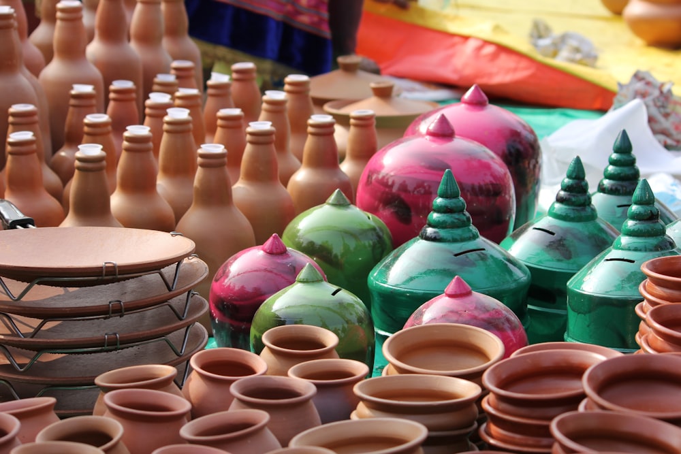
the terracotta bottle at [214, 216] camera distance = 190 centimeters
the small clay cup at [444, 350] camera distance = 149 centimeters
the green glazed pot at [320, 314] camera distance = 162 centimeters
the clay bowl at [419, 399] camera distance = 139 centimeters
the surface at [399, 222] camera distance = 195 centimeters
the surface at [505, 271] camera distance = 170 centimeters
